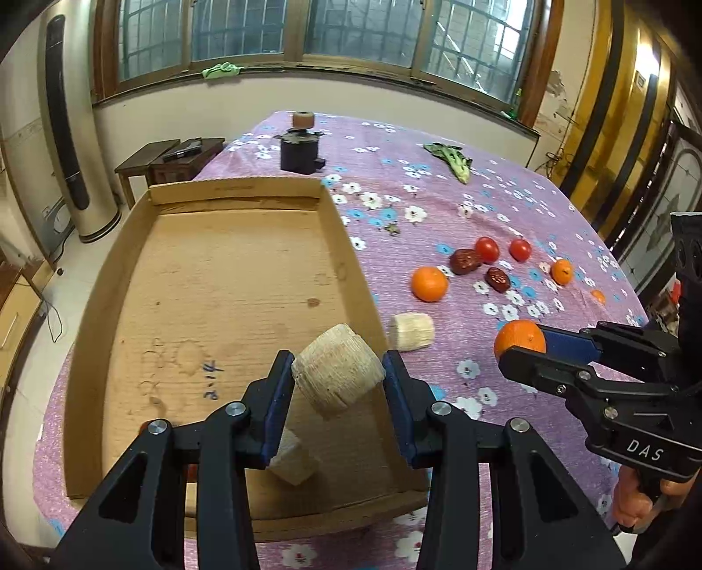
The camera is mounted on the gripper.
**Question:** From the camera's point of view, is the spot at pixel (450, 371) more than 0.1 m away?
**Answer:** Yes.

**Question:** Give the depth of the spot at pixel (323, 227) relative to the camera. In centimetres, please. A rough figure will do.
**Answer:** 28 cm.

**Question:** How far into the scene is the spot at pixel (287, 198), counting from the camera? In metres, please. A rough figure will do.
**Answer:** 0.29 m.

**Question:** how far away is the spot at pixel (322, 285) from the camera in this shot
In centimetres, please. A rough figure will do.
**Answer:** 23 cm.

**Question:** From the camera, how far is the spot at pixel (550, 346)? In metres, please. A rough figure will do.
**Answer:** 0.12 m.

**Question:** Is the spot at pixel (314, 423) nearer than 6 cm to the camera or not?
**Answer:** No.

